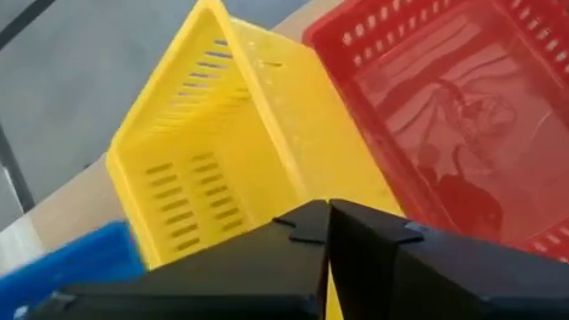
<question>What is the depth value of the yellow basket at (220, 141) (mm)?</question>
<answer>~242 mm</answer>
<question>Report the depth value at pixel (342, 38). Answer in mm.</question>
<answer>~199 mm</answer>
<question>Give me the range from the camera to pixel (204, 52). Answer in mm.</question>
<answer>~171 mm</answer>
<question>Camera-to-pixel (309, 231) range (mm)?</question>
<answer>~73 mm</answer>
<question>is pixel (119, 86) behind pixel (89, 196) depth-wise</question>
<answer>yes</answer>
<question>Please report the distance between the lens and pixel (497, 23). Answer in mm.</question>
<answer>~208 mm</answer>
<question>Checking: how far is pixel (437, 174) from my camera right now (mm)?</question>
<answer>~214 mm</answer>
